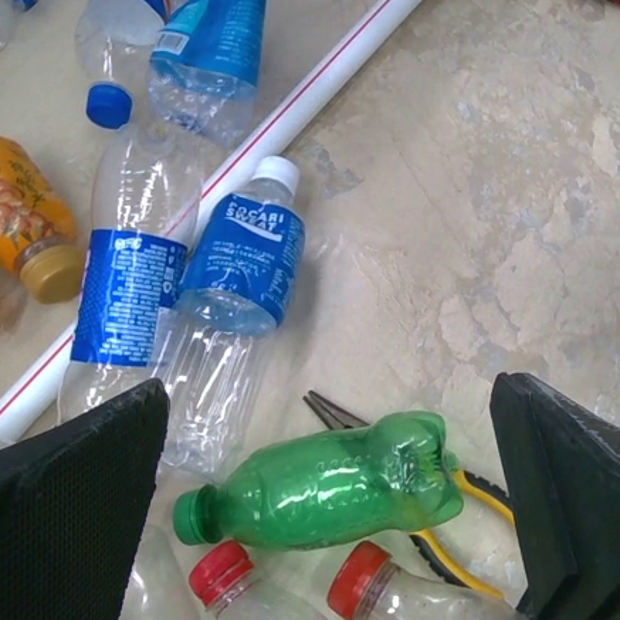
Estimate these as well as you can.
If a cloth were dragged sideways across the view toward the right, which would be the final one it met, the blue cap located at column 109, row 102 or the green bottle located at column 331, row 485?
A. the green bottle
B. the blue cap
A
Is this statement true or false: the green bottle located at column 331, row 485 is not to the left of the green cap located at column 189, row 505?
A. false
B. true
B
